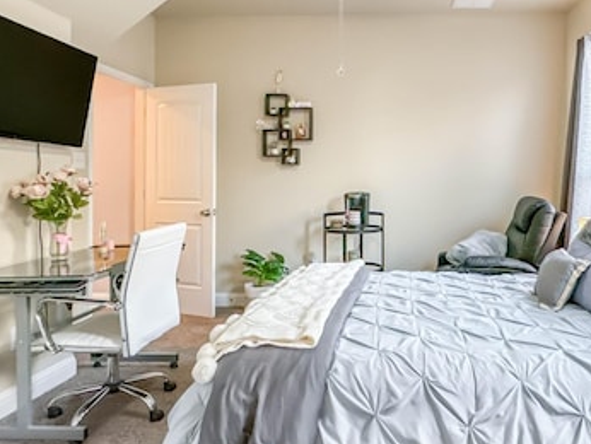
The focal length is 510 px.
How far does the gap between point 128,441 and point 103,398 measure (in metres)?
0.55

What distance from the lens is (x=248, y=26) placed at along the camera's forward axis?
5.03m

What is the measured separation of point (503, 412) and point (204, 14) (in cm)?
461

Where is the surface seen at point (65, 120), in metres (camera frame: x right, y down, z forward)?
(-1.37, -0.64, 3.42)

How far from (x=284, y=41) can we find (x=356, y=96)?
0.89 m

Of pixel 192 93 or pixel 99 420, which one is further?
pixel 192 93

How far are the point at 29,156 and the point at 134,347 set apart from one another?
1.40 metres

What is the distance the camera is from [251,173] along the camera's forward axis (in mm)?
5159

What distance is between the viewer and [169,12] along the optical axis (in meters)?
5.04

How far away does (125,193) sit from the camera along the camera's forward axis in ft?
19.3

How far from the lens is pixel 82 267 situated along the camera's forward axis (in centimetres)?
291

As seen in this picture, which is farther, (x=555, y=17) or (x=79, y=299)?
(x=555, y=17)

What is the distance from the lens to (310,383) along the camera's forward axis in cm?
166

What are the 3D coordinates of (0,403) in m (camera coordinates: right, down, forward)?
(-1.50, 0.94, 3.09)

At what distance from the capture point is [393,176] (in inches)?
190

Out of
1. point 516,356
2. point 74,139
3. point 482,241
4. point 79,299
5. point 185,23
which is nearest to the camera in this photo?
point 516,356

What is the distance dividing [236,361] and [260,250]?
3414 millimetres

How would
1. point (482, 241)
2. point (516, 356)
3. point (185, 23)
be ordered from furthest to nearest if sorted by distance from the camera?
point (185, 23) > point (482, 241) > point (516, 356)

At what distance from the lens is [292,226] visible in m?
5.08

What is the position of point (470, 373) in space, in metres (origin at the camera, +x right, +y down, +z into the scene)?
(0.58, 0.49, 1.61)

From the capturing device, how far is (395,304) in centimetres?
230

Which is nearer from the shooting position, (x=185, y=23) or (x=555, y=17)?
(x=555, y=17)

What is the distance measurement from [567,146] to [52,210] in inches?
150
